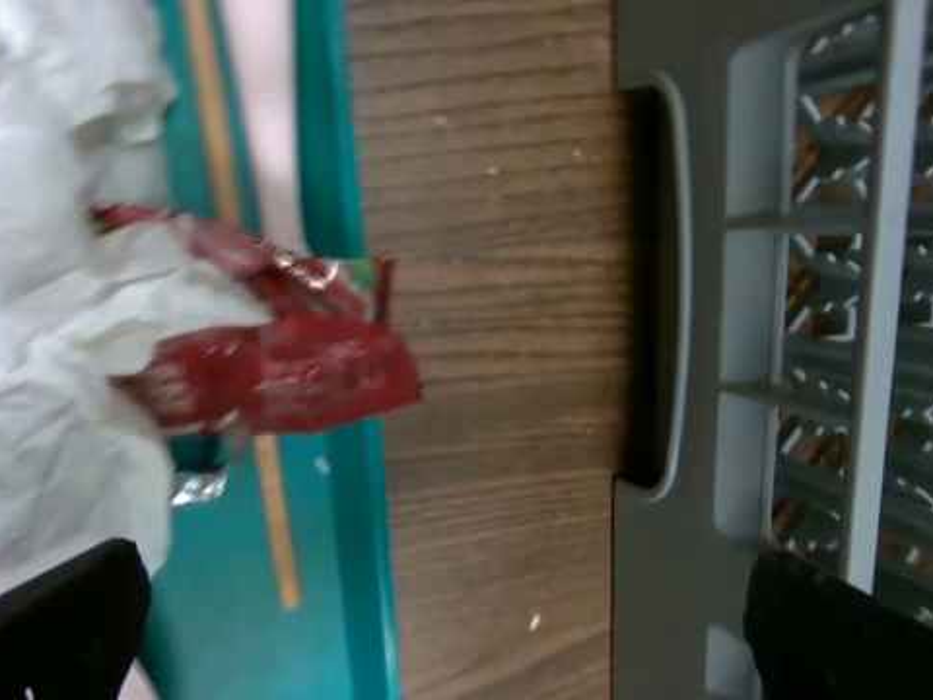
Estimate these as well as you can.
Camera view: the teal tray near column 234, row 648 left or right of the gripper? left
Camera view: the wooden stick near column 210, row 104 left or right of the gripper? left
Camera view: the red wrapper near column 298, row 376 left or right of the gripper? left
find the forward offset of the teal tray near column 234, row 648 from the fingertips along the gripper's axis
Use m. 0.079 meters
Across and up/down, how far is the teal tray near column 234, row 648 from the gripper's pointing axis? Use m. left 0.074 meters, then down 0.116 meters
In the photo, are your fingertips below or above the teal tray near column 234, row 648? above
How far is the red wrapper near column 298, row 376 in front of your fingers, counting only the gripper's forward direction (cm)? 7.9 centimeters
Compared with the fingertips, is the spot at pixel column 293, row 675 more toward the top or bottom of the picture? bottom
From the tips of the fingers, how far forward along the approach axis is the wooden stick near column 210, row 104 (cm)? 12.5 centimeters
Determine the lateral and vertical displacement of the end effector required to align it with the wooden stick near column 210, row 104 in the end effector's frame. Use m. left 0.069 meters, then up 0.056 meters
